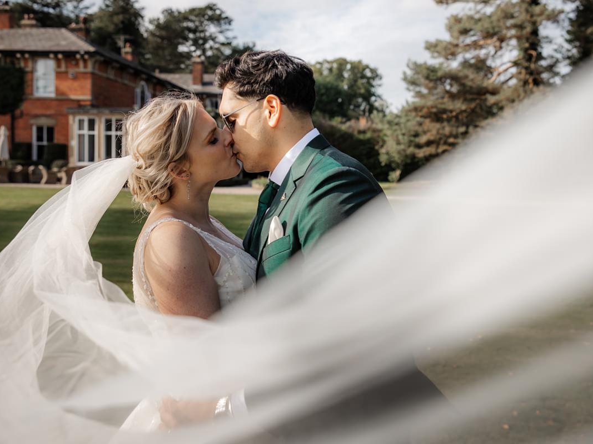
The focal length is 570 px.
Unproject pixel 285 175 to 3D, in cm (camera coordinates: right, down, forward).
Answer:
(-5, -22, 272)

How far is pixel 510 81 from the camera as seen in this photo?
31.2 m

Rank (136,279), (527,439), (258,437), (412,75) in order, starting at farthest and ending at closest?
(412,75)
(527,439)
(136,279)
(258,437)

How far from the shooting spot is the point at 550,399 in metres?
4.79

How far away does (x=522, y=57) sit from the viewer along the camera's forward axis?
95.5 ft

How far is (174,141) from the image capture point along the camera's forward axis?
108 inches

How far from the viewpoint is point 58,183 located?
2617 cm

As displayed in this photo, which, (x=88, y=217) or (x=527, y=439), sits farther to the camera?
(x=527, y=439)

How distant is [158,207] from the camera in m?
2.85

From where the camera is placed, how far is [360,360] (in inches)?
91.4

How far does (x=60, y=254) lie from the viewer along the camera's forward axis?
2.82 metres

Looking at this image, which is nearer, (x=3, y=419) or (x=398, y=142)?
(x=3, y=419)

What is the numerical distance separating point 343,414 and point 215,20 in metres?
75.2

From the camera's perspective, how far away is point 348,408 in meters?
2.32

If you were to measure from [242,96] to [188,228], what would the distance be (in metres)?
0.70

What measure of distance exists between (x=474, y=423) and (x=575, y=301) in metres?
5.25

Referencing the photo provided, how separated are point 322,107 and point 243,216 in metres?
59.7

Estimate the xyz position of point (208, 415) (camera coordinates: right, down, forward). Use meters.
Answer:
(-0.36, 0.80, 2.35)

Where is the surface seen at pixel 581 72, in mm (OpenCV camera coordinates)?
(13101, -6897, 26424)

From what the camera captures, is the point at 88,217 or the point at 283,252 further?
the point at 88,217

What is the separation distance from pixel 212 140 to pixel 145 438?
146 centimetres

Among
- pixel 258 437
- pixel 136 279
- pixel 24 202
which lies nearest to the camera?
pixel 258 437

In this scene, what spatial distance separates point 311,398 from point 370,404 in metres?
0.28
